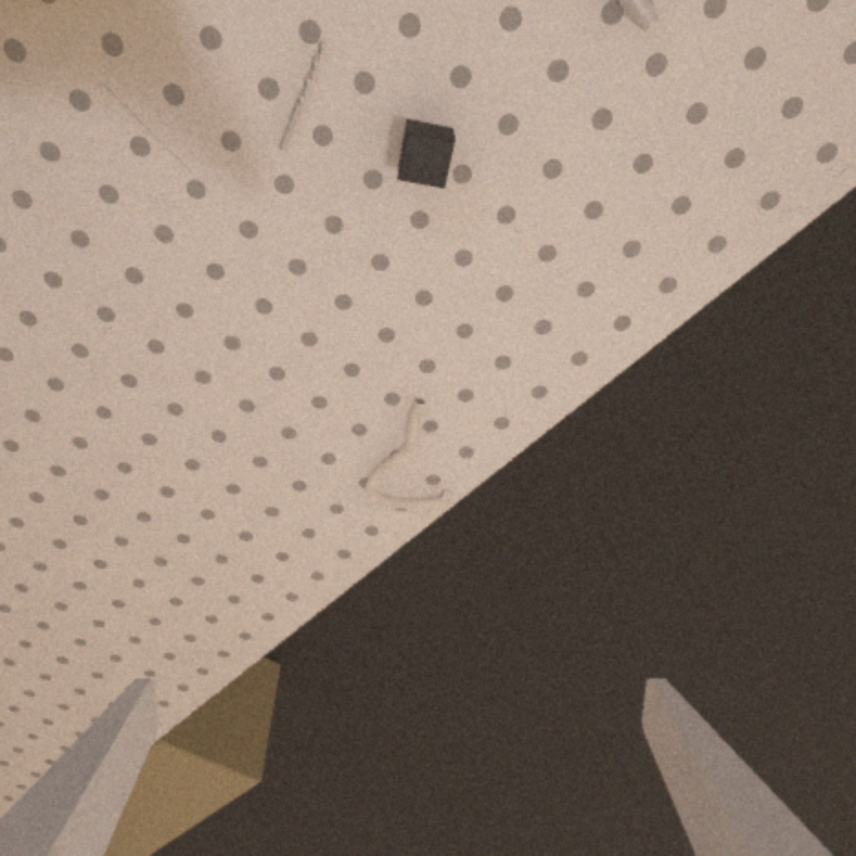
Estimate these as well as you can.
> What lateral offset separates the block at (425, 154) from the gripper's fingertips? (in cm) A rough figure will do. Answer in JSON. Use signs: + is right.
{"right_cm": 1}
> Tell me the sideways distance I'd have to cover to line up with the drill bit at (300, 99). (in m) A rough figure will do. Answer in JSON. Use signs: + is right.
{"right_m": -0.05}
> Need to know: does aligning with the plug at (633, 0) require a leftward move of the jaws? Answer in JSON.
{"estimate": false}
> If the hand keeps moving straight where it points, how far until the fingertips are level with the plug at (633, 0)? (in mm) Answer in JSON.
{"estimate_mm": 242}
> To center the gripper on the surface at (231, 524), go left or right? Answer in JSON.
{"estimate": "left"}
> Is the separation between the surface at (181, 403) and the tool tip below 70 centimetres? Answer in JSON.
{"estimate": true}
